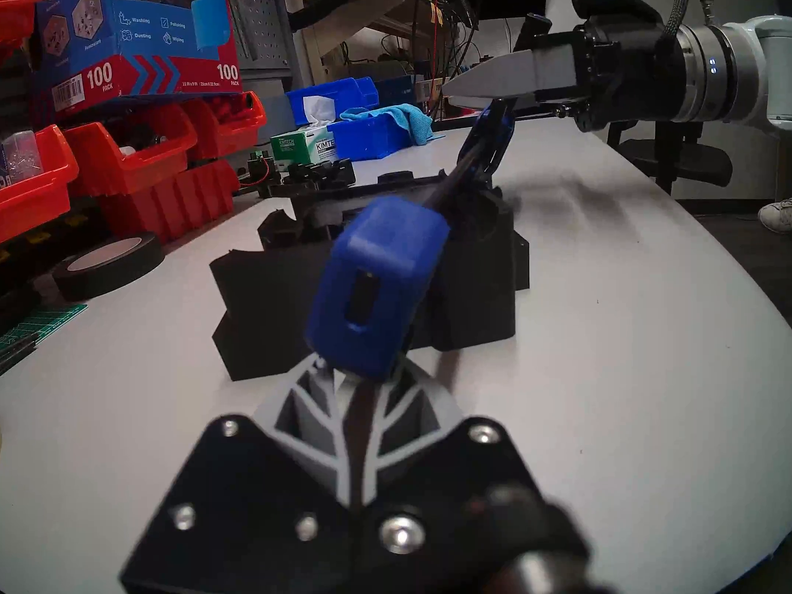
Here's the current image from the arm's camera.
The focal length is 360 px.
[request] Teleop here, how wide is the blue grip located at (x=384, y=258) so I can set the jaws (m)?
[reply] 0.025 m
[request] Checking: how far is the blue cloth located at (x=410, y=118) from my camera right now (m)?
[reply] 0.695 m
[request] Figure out the length of the blue grip located at (x=384, y=258). Report lengths in m.
[reply] 0.049 m
